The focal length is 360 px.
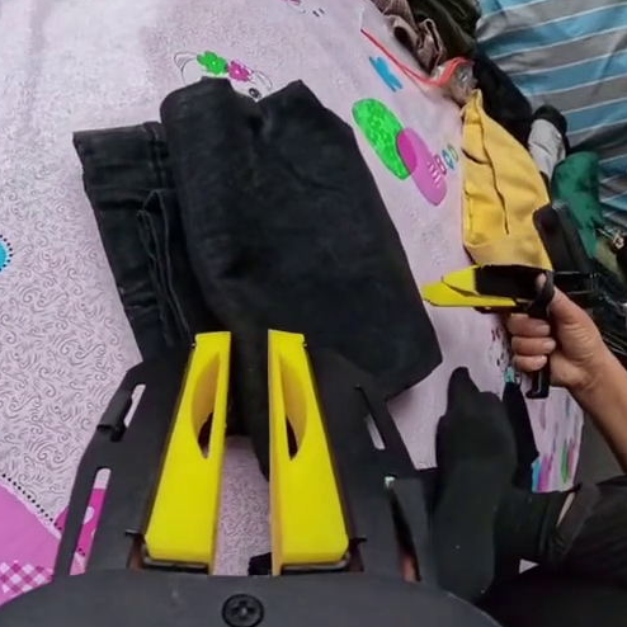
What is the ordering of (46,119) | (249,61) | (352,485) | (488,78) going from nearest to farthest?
(352,485) < (46,119) < (249,61) < (488,78)

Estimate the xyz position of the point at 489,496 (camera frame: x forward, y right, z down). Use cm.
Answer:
(34.7, 20.4, 19.3)

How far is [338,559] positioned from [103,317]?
21.2cm

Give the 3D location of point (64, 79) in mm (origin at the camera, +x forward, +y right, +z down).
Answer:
(217, -196, -206)

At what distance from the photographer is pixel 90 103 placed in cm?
23.1

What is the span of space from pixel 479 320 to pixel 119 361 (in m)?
0.59

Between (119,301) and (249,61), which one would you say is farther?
(249,61)

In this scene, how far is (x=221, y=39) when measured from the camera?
1.149ft

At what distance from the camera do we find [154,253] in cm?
21.3

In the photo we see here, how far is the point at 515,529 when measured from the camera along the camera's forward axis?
1.183 ft

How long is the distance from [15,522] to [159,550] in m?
0.19

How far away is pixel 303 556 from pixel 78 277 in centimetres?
22.2

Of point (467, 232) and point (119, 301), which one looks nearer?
point (119, 301)

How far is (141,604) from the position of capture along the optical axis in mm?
39

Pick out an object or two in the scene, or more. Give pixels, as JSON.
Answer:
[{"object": "black pants", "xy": [278, 230]}]

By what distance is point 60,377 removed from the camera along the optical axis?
182 millimetres

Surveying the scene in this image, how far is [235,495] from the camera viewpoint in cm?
24.4

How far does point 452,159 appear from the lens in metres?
0.72
